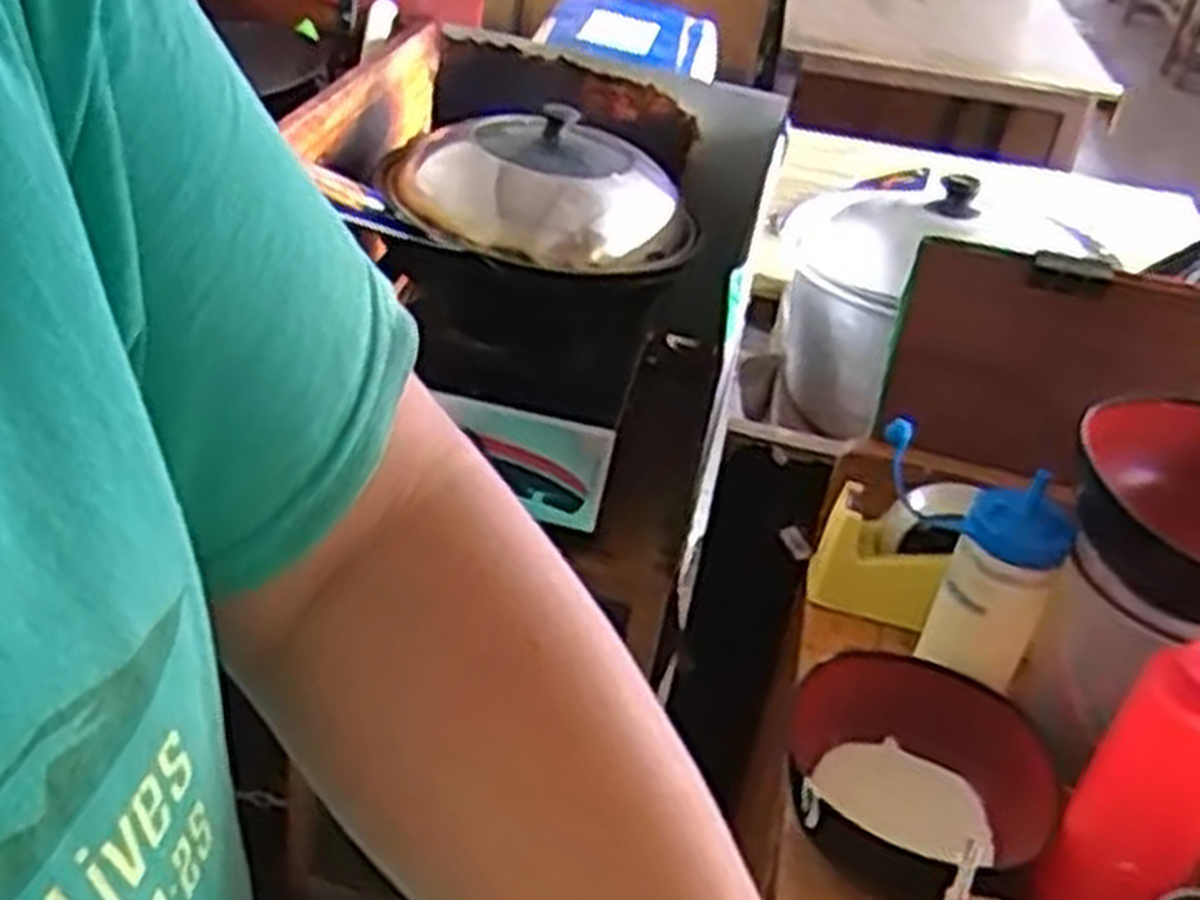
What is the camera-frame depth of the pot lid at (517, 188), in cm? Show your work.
Opposite edges: (399, 153), (686, 223)
Physical size across the line of sight ≈ 28.9 cm
Apparent size = √((686 − 399)² + (223 − 153)²) = 295 px
Focal length ≈ 1250 px
Distance from the camera = focal length × physical size ÷ apparent size = 1250 × 28.9 ÷ 295 = 122.5 cm
